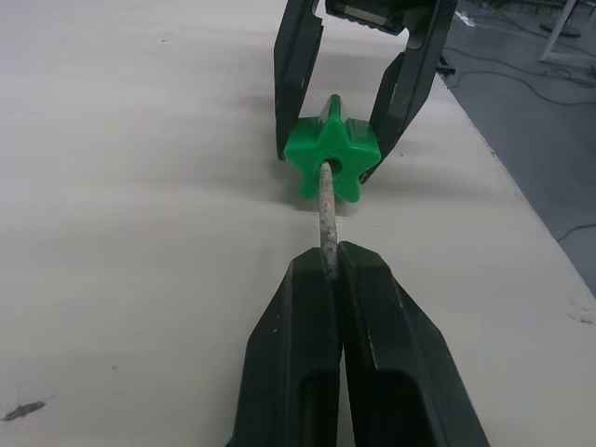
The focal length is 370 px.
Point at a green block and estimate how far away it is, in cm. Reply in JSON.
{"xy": [331, 139], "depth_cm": 12.0}
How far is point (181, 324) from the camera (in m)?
0.102
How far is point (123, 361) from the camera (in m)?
0.093
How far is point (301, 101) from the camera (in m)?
0.138
